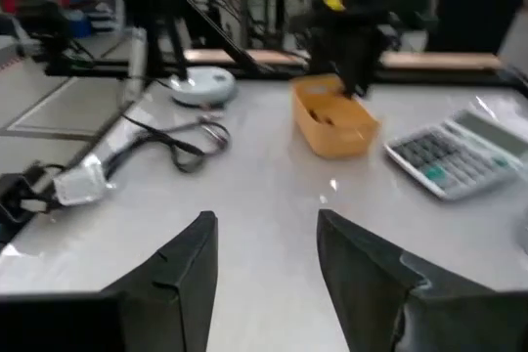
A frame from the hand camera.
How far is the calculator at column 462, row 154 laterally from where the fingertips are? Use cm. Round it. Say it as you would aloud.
twenty-eight centimetres to the right

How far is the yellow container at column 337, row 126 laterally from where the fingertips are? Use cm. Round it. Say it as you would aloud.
twelve centimetres to the right

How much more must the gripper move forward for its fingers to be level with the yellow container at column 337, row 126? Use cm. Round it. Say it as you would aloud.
thirty-two centimetres

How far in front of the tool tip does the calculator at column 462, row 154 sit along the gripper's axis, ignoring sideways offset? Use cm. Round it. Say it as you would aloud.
thirty-one centimetres

